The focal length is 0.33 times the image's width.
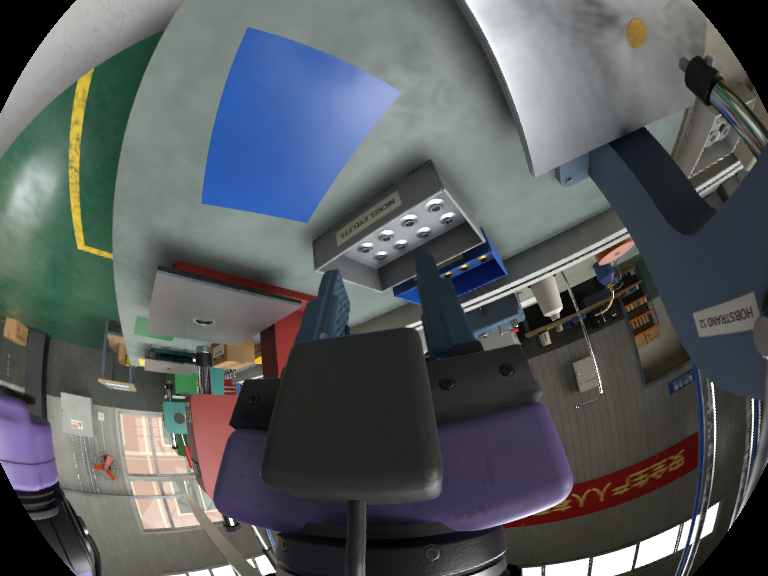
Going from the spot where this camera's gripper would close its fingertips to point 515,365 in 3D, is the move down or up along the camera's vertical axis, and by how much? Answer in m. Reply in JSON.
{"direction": "down", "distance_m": 0.027}

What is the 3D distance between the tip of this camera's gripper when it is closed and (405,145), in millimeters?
162

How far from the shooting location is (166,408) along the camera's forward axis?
625mm

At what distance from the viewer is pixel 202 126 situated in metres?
0.152

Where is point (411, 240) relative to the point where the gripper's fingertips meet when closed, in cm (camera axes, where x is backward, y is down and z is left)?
(-23.9, -7.1, -4.6)

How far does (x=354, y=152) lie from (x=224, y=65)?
6.03 inches

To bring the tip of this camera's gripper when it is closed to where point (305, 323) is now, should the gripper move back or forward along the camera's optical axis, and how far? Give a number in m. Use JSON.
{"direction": "back", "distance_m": 0.044}

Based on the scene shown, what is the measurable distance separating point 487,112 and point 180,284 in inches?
16.46

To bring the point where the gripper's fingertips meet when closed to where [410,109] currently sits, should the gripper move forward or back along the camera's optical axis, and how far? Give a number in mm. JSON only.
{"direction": "forward", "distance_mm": 35}

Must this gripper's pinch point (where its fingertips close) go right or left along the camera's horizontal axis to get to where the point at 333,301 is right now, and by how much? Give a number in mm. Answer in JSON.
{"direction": "left", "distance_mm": 23}

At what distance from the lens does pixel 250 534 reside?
3.237m

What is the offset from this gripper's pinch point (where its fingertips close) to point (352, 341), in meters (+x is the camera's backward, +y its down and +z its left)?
(0.103, 0.017, 0.005)

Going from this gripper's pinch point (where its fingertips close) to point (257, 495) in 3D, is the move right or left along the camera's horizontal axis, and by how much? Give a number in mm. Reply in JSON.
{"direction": "left", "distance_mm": 30}

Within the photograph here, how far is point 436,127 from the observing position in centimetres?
21.6

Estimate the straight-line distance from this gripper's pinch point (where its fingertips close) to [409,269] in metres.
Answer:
0.266

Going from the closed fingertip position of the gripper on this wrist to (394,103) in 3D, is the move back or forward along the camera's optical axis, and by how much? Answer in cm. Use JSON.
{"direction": "forward", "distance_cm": 2.7}

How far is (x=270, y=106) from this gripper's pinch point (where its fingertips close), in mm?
174

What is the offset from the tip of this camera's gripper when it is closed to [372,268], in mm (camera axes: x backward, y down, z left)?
(-293, -30, 18)

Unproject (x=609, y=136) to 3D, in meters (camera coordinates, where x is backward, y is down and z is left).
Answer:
(-0.157, -0.160, -0.238)

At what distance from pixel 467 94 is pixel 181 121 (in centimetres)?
26.2
